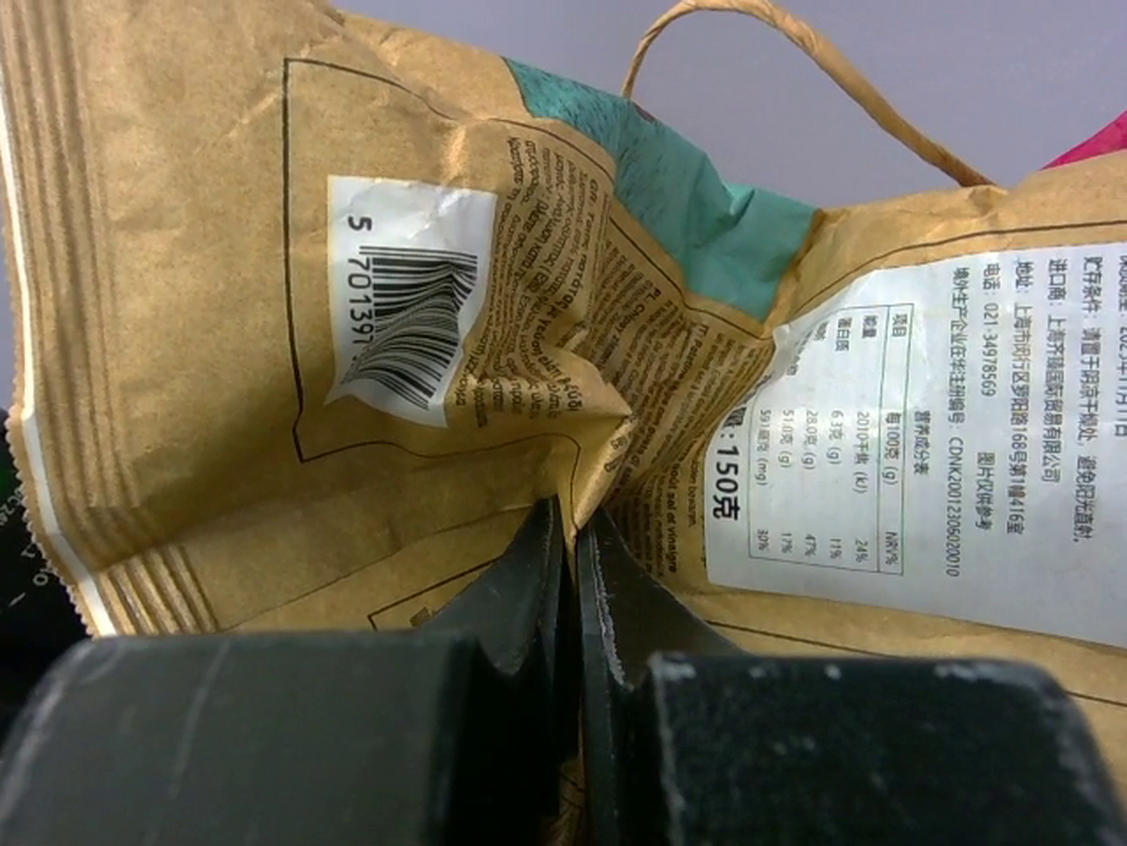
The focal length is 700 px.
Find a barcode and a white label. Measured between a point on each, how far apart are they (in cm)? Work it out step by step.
Barcode: pixel (416, 291), depth ≈ 10.8 cm
White label: pixel (409, 242), depth ≈ 10.3 cm
Difference across the image ≈ 0.7 cm
Depth difference = 10.8 − 10.3 = 0.5 cm
Distance = √(difference across the image² + depth difference²) = √(0.7² + 0.5²) = 0.9 cm
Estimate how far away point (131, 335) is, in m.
0.09
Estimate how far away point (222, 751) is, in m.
0.03
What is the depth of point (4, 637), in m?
0.14
